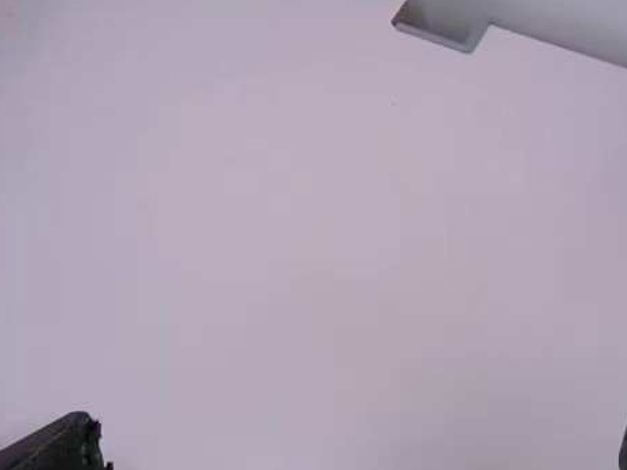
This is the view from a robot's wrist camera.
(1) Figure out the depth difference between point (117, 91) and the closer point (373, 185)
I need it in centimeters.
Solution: Approximately 7.3 cm
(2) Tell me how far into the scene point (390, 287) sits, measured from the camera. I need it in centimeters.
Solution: Approximately 29.6 cm
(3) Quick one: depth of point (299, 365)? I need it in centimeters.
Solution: Approximately 28.7 cm
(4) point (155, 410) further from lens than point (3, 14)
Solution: Nope
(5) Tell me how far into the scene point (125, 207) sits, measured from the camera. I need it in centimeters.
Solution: Approximately 35.3 cm
